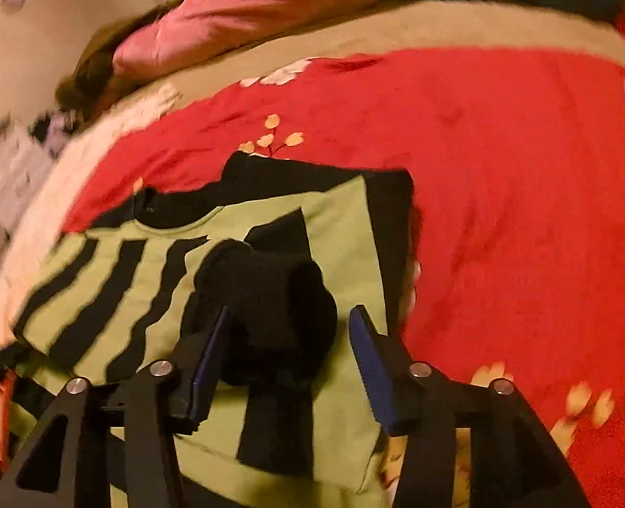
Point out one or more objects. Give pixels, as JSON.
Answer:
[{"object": "sleeve", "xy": [273, 303]}]

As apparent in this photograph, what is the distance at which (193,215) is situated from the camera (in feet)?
0.812

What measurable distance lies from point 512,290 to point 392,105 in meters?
0.188

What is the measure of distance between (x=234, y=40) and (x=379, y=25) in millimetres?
322

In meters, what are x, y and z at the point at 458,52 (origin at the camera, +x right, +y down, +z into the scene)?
(0.176, -0.229, 0.255)

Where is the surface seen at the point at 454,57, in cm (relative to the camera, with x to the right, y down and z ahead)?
(16.7, -21.8, 25.2)

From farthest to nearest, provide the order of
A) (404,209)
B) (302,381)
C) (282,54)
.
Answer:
(282,54)
(404,209)
(302,381)

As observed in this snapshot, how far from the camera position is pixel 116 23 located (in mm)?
603

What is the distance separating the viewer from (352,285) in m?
0.157

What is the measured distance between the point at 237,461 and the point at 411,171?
0.215 m

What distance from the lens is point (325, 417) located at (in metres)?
0.128

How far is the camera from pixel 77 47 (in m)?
1.430

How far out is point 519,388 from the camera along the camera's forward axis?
4.37 inches

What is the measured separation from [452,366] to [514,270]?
6.5 cm

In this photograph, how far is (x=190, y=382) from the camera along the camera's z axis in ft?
0.233

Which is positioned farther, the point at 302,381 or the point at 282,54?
the point at 282,54

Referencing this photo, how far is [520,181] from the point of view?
16.3 cm

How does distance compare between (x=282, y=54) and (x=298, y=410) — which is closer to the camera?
(x=298, y=410)
